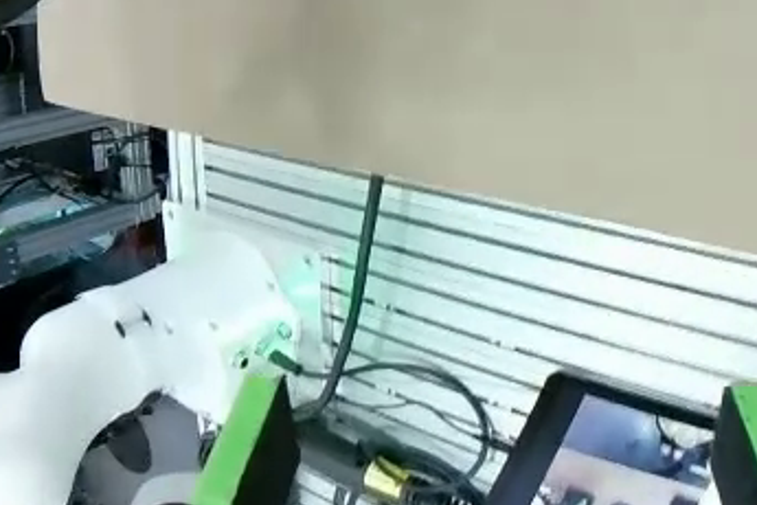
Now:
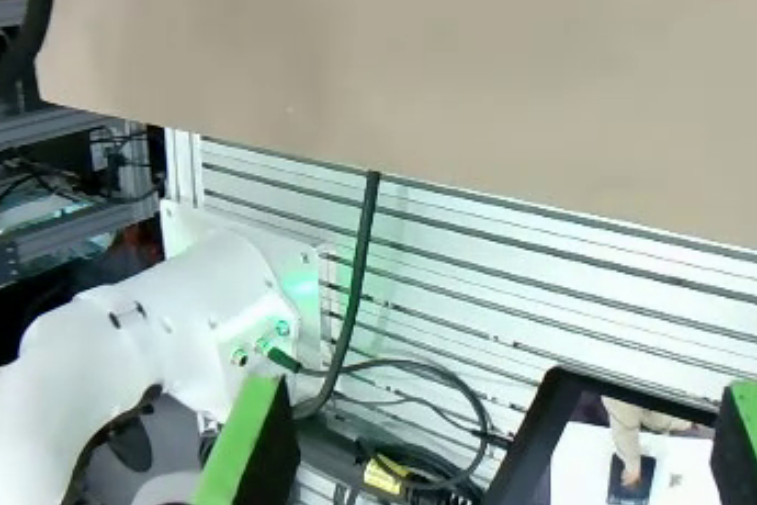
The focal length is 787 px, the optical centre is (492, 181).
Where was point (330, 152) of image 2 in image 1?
[335, 157]
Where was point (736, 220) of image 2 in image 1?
[740, 228]
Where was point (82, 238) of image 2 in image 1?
[83, 238]
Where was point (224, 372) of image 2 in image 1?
[225, 374]
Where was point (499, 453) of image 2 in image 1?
[500, 457]
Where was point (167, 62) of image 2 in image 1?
[172, 65]
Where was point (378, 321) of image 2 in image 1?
[380, 325]
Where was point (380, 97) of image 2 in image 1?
[386, 102]
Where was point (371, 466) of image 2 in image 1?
[372, 469]
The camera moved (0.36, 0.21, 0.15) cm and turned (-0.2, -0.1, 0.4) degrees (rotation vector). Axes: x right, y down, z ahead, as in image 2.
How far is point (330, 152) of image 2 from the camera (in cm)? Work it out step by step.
Same point in image 1: (335, 157)
Lens distortion: small
Without the rotation = (335, 157) rotated by (0.2, 0.1, -0.4) degrees = (336, 155)
Disparity in x = 336 - 330 = 6 px, too small to triangulate
Depth by eye ≈ 50.0 cm
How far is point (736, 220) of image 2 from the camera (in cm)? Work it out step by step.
Same point in image 1: (740, 228)
Lens distortion: too large to triangulate
Depth by eye ≈ 37.6 cm
